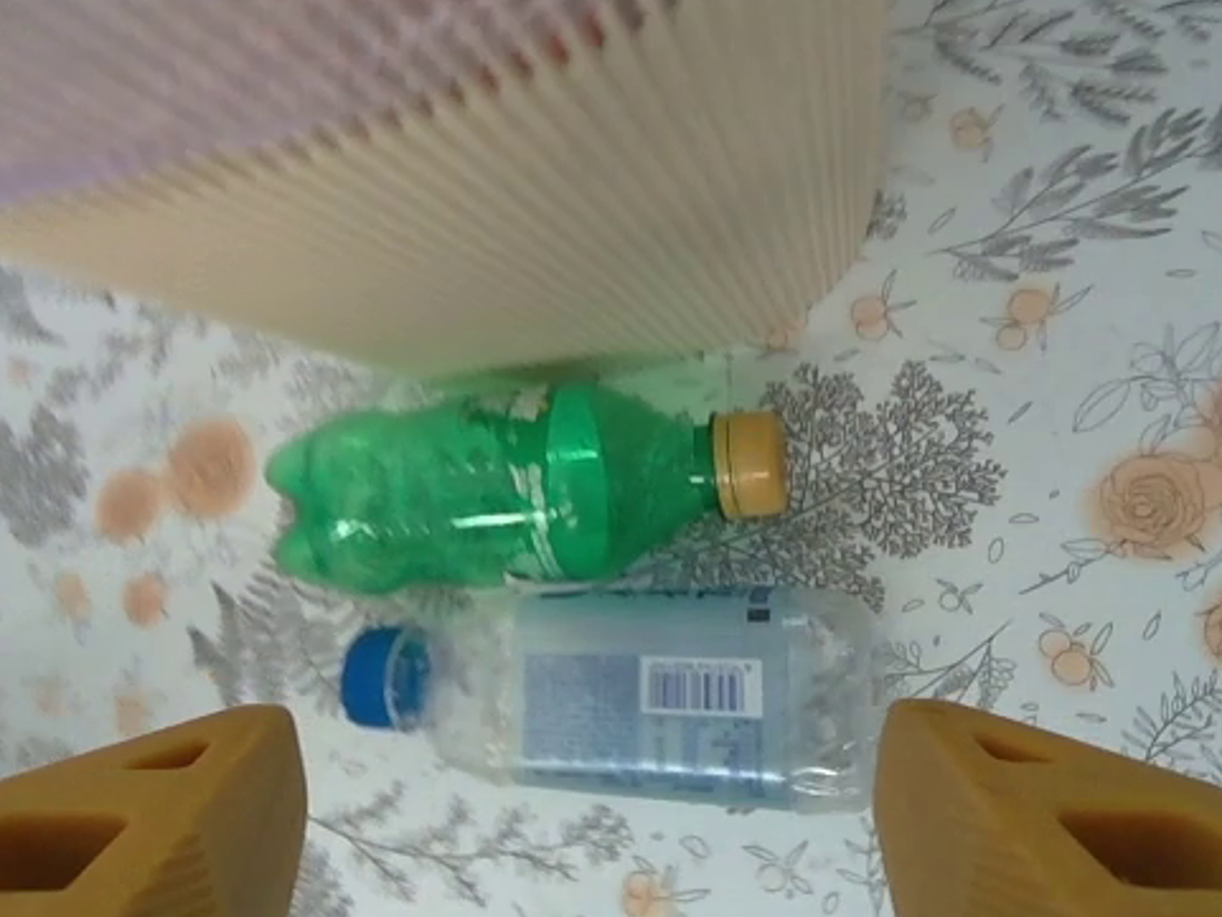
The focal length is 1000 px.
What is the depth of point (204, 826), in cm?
7.2
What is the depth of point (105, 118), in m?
0.13
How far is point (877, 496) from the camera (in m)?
0.31
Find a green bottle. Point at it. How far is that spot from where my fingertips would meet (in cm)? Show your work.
Where the fingertips would meet: pixel (590, 753), depth ≈ 9.4 cm
Green bottle: pixel (504, 483), depth ≈ 28.7 cm
Ahead = object depth - fingertip depth = 28.7 - 9.4 = 19.3 cm
Right of the fingertips ≈ -2.4 cm
Down from the fingertips ≈ -0.7 cm
Straight-line distance = √(ahead² + right² + down²) = √(19.3² + (-2.4)² + (-0.7)²) = 19.5 cm
